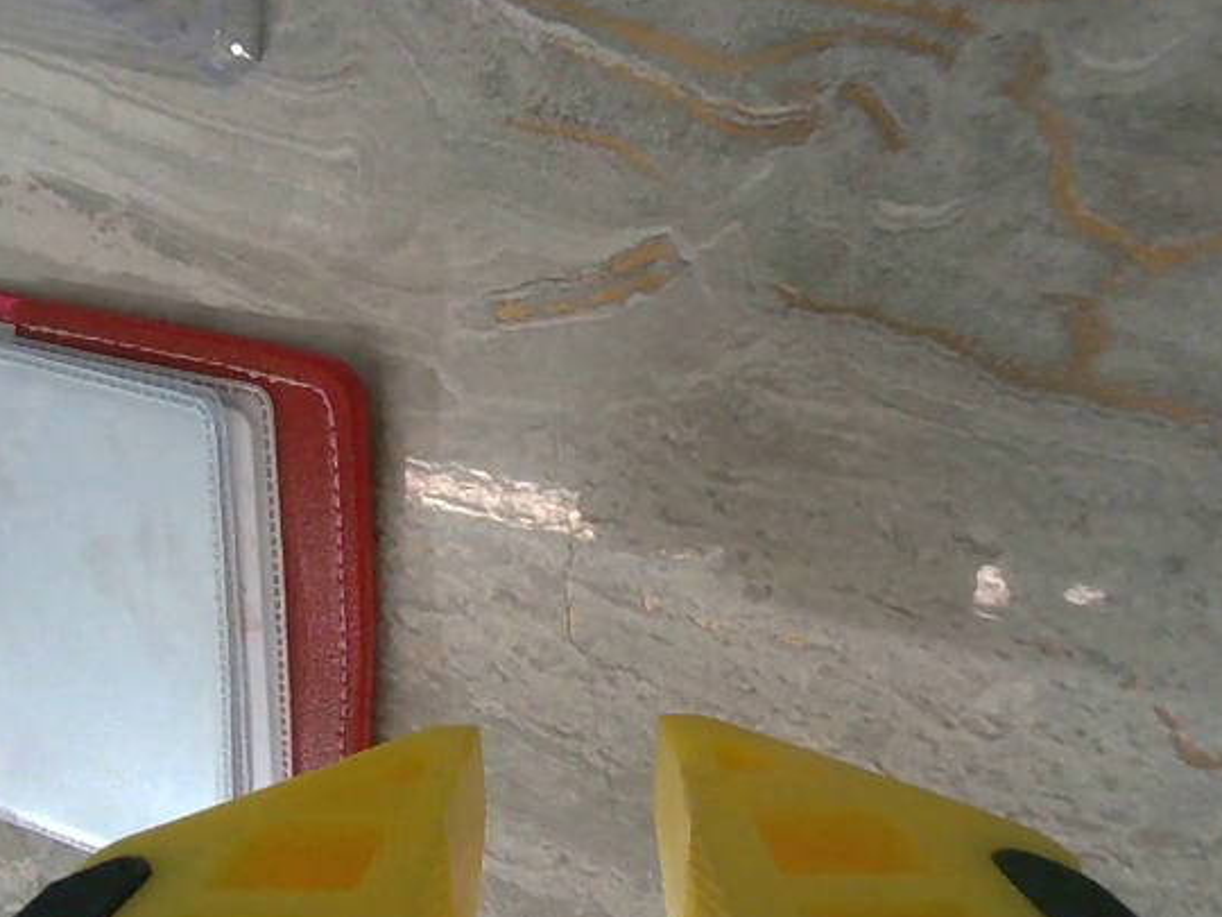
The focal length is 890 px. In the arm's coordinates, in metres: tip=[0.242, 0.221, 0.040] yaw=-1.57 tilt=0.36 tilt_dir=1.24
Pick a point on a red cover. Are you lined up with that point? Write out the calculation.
Red cover: pixel (322, 426)
Where the gripper would land: (637, 628)
Offset right in the picture ≈ -0.040 m
Offset up in the picture ≈ 0.027 m
Picture right, in the arm's axes = (cos(yaw), sin(yaw)) = (cos(-1.57), sin(-1.57)) = (0.001, -1.000)
Picture up, in the arm's axes = (-sin(yaw), cos(yaw)) = (1.000, 0.001)
Move = offset right · picture right + offset up · picture up = -0.040 · (0.001, -1.000) + 0.027 · (1.000, 0.001) = (0.027, 0.040) m
New position = tip + move = (0.242, 0.221) + (0.027, 0.040) = (0.269, 0.261) m
Distance to move = √(0.027² + 0.040²) = 0.048 m
Lined up (within 0.02 m)? 0.048 ≥ 0.02, so no
